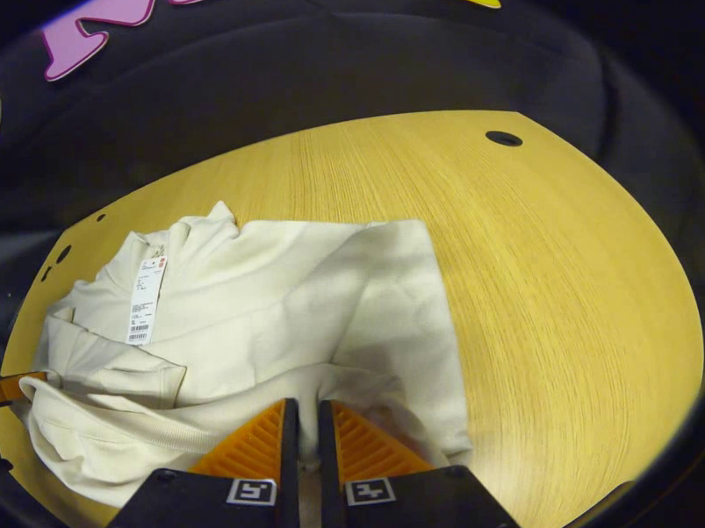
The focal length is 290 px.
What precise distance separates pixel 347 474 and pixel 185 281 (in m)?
0.23

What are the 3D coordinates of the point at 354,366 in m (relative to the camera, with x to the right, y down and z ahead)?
(0.003, 0.064, 0.147)

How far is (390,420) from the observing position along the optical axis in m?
0.12

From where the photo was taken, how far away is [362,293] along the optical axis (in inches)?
6.83

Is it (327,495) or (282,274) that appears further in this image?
(282,274)

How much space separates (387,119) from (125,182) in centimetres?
52.2

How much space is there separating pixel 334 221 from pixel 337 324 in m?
0.13

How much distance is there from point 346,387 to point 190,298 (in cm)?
16.4

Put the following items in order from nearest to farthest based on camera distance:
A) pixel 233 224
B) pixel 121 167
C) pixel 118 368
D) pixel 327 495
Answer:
pixel 327 495
pixel 118 368
pixel 233 224
pixel 121 167

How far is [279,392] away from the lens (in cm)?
12.7

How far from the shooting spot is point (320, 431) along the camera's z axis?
96 mm

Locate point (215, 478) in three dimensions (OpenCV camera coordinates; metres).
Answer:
(-0.036, 0.071, 0.051)

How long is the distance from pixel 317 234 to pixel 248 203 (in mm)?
129

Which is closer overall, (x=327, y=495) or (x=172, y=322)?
(x=327, y=495)

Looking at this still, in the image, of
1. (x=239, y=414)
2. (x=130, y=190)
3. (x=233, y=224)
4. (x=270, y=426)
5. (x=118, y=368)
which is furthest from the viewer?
(x=130, y=190)

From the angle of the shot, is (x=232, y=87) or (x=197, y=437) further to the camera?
(x=232, y=87)

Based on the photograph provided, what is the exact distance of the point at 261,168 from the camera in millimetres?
368

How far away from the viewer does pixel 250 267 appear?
0.22 m

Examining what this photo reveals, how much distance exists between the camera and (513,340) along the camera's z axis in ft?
0.51

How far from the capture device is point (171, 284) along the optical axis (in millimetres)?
226

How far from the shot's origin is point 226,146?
425 millimetres

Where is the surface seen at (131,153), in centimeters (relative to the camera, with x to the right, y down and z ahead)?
(-38.0, -24.2, 35.4)

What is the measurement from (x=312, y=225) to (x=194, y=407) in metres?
0.19
